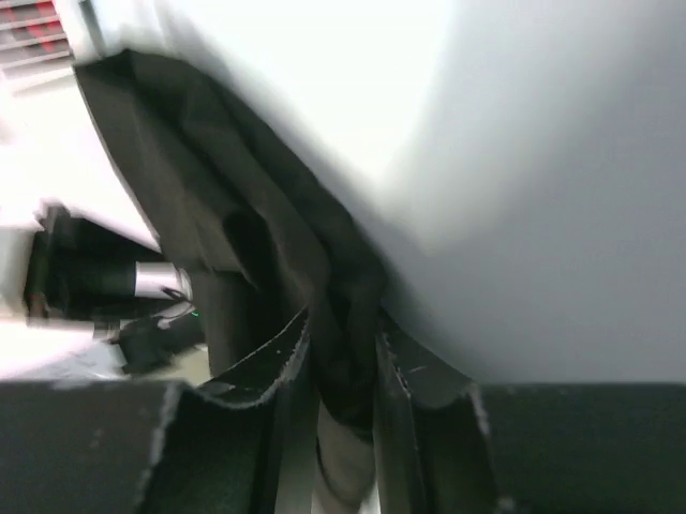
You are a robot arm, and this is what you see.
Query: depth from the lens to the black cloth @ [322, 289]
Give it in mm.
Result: 149
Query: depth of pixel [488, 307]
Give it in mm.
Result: 115
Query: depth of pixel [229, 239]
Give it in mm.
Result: 172
